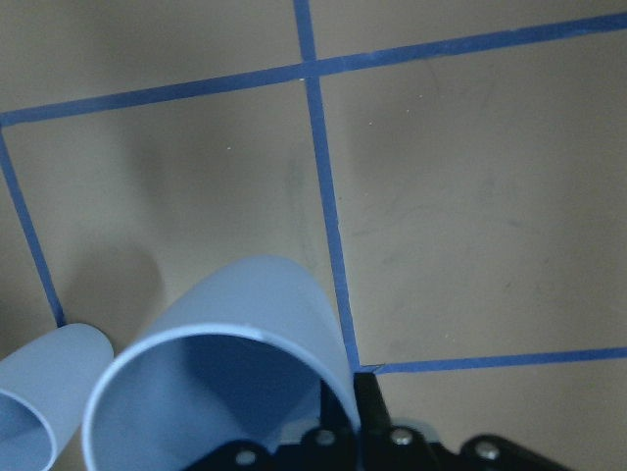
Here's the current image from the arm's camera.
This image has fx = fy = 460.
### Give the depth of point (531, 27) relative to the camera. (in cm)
Approximately 28.3 cm.

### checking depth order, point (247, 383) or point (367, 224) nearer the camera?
Point (247, 383).

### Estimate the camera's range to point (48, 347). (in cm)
Approximately 34.0 cm.

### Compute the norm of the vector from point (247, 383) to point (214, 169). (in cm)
Approximately 17.2 cm.

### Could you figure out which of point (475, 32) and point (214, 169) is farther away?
Point (214, 169).

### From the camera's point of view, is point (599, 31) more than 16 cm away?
Yes.

